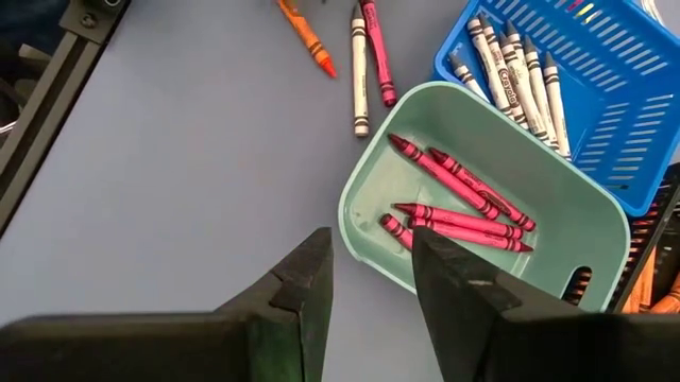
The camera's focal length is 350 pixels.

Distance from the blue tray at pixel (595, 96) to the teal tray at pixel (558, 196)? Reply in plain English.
Somewhere around 11 cm.
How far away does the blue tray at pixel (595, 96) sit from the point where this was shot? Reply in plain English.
I'd say 26 cm.
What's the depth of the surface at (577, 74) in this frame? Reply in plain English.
Around 26 cm.
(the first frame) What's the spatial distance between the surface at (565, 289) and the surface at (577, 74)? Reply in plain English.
Straight line: 16 cm.
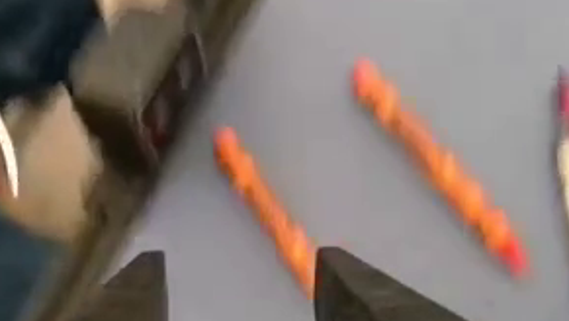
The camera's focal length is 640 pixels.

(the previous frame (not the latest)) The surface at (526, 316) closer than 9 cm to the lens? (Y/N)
Y
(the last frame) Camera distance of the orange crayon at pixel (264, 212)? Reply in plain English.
The camera is 23 cm from the orange crayon at pixel (264, 212).
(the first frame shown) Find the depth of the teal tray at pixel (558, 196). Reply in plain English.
The teal tray at pixel (558, 196) sits about 21 cm away.
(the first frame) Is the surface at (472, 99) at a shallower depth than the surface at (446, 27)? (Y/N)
Y
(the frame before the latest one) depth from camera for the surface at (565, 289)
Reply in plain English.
That's 21 cm.
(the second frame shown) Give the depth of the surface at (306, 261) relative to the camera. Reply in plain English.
It's 22 cm away.
